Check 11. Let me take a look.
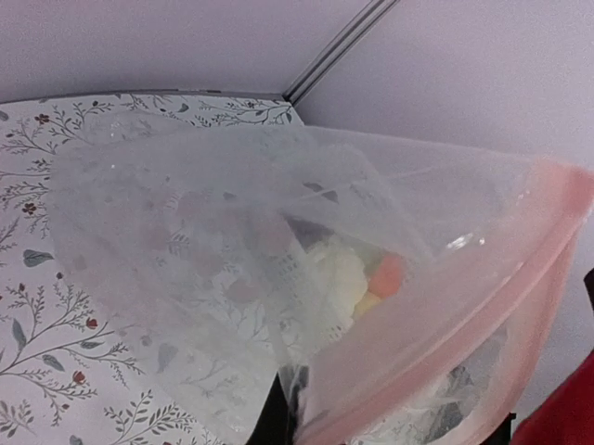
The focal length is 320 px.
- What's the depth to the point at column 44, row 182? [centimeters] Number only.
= 26.6
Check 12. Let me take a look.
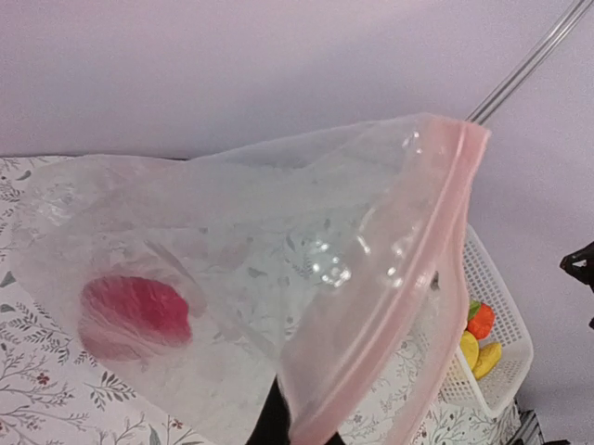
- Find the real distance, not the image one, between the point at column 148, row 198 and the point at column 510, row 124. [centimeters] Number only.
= 79.4
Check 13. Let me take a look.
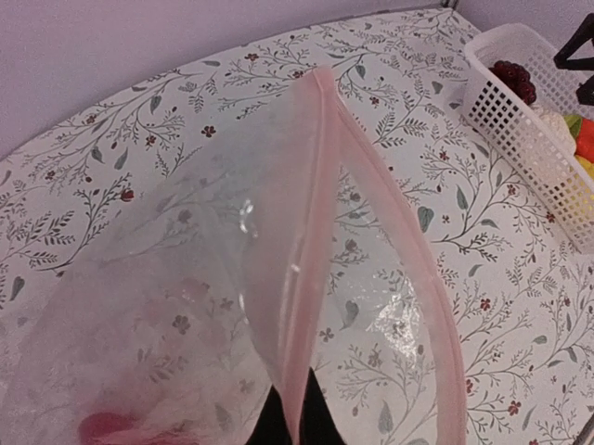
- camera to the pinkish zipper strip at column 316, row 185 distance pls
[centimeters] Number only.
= 32.6
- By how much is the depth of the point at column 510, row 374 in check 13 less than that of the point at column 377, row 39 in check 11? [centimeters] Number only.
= 30.4
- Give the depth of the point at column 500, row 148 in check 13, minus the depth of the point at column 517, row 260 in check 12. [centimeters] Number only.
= -27.4
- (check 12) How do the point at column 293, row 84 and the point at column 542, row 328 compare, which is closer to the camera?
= point at column 293, row 84
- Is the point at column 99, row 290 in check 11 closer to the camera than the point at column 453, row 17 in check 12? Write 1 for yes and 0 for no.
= 1
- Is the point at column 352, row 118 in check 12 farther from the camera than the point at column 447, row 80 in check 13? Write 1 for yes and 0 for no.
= 1
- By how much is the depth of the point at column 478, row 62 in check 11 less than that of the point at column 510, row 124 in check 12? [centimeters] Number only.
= 17.2
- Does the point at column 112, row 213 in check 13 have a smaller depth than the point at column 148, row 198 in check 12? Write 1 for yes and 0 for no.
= 1
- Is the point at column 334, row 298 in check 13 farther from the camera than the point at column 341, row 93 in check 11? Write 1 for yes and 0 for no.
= 0
